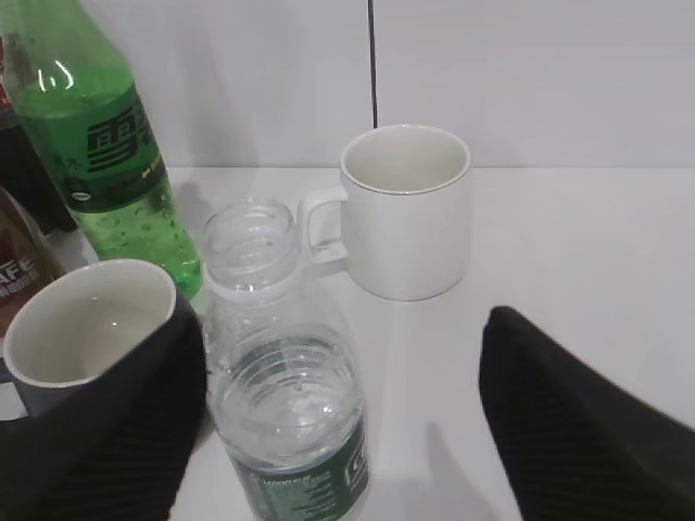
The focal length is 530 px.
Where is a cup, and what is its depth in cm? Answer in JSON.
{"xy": [402, 194], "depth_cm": 29.5}
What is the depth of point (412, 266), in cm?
32.6
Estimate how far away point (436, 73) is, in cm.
40.6
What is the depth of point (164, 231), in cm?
32.9
